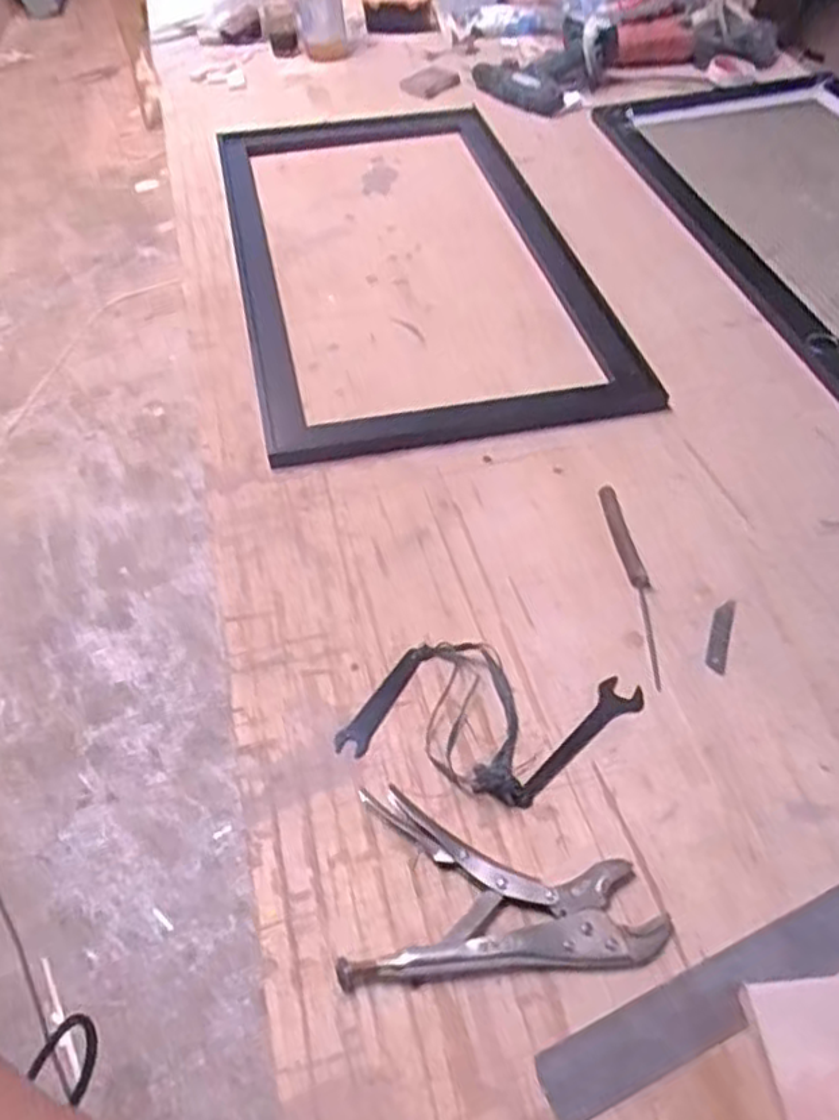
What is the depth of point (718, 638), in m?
0.758
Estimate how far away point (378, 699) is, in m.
0.708
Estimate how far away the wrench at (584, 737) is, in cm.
68.7
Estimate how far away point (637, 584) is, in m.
0.782
